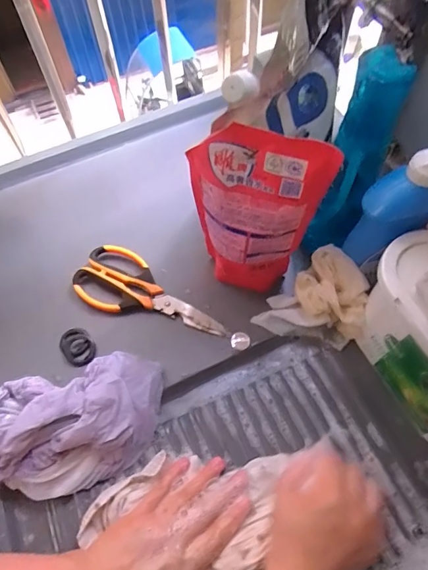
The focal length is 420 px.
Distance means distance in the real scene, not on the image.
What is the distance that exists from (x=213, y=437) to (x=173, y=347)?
11.1 centimetres

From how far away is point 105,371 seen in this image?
0.425m

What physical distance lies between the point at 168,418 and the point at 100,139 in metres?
0.427

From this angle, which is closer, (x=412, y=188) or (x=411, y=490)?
(x=412, y=188)

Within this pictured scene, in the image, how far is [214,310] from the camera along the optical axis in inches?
20.52

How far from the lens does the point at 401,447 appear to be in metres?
0.458

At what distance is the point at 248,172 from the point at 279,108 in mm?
127

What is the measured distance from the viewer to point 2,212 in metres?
0.588

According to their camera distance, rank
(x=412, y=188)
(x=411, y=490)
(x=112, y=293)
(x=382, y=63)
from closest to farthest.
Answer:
(x=382, y=63)
(x=412, y=188)
(x=411, y=490)
(x=112, y=293)

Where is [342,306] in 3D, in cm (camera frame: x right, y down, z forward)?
(14.5, 2.4, 47.2)

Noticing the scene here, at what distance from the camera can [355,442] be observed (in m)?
0.454

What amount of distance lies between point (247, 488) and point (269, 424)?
73 millimetres

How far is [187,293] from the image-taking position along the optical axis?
0.535 m

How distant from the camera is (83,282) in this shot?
526mm

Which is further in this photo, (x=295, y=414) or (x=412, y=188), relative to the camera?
(x=295, y=414)

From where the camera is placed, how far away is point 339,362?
499 millimetres

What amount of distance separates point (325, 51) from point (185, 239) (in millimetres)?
279

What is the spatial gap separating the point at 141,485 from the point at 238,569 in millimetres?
116

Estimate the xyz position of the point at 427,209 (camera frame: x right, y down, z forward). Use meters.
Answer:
(0.201, -0.071, 0.392)

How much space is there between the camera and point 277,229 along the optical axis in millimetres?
414

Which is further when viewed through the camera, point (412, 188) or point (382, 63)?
point (412, 188)

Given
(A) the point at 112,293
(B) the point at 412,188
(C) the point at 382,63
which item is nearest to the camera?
(C) the point at 382,63

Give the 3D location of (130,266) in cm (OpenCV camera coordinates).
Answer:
(-10.6, -2.3, 53.1)
